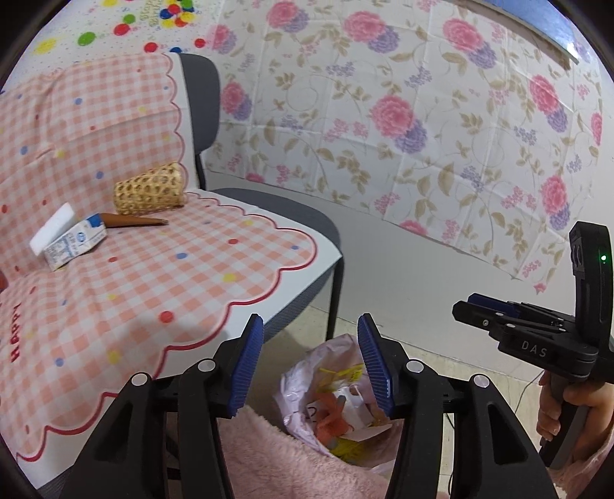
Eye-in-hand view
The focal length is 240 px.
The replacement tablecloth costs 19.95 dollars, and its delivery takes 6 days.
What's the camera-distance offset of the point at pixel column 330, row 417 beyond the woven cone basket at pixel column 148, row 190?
8.1 cm.
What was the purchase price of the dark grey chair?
The photo cannot show this.
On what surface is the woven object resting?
The woven object is resting on the table covered with a checkered cloth.
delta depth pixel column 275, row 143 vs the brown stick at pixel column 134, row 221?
31.5 cm.
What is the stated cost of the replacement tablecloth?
The replacement tablecloth costs 19.95 dollars.
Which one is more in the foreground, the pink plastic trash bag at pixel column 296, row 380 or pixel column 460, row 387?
Pixel column 460, row 387.
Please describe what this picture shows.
The picture shows a cloth-covered table holding a few small items, a dark grey chair, a lined container of discarded material on the floor, a floral hanging on the wall and a hand holding a black device at the right.
